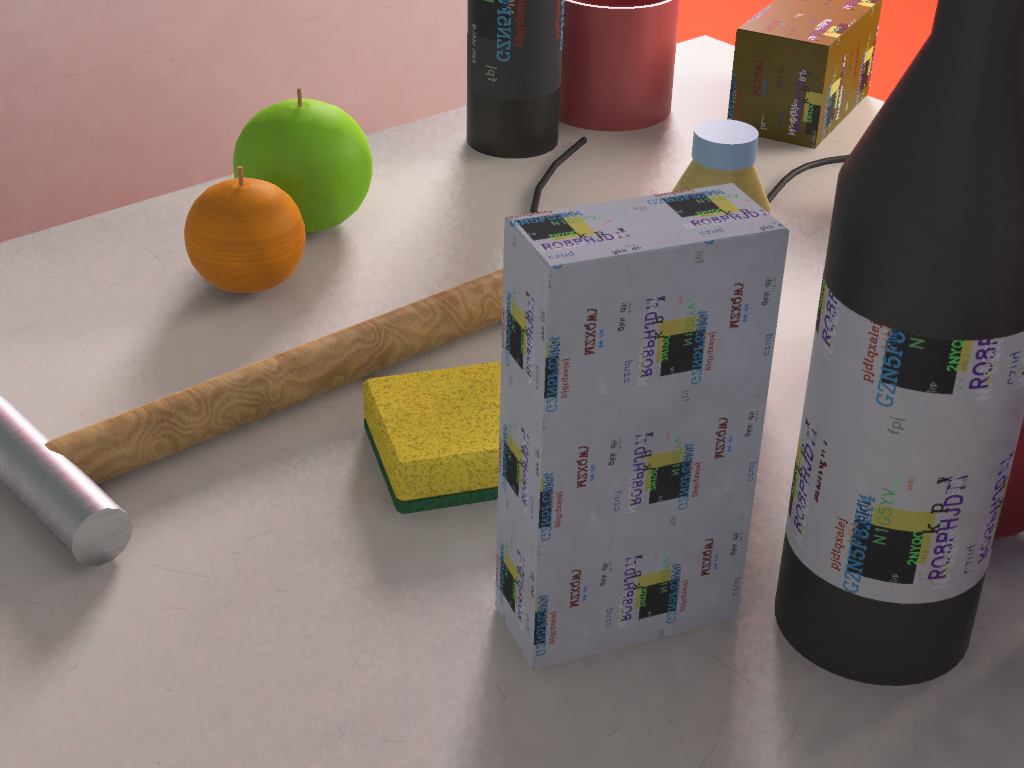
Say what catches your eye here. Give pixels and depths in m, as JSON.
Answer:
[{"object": "hammer", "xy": [213, 412], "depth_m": 0.690}, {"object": "box", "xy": [803, 67], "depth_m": 0.984}]

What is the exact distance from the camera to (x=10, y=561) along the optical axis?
24.70 inches

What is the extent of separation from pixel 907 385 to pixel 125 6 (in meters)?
0.75

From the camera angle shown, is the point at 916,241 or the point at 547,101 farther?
the point at 547,101

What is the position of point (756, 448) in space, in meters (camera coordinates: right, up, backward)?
(0.089, -0.024, -0.564)

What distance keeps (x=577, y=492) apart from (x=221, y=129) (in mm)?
727

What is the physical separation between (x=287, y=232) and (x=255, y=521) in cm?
19.9

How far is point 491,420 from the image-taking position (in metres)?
0.68

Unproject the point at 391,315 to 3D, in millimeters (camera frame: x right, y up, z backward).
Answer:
(-59, 34, -755)

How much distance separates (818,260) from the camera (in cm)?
87.2

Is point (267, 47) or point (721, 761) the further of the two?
point (267, 47)

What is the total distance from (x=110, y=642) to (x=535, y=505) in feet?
0.58

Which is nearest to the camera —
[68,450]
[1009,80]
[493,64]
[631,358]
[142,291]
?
[1009,80]

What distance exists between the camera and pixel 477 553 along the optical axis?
0.64 meters

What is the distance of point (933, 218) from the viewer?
18.94 inches

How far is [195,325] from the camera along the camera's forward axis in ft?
2.60

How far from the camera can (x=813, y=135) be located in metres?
1.00

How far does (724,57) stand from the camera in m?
1.15
